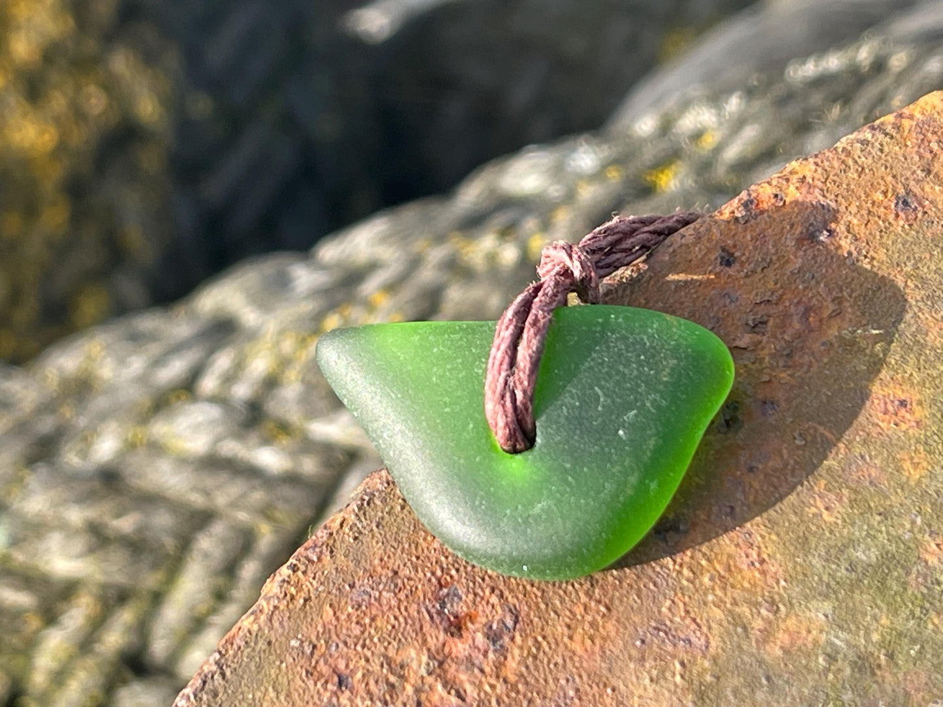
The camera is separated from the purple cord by 10 centimeters.
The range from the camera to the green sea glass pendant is 10 centimeters.
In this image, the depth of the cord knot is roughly 11 centimeters.
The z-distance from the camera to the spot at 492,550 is 10 centimeters.
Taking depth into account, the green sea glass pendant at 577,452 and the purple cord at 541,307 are 1 centimeter apart.
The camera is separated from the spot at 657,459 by 10 centimeters.
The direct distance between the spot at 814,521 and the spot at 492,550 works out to 2 centimeters.
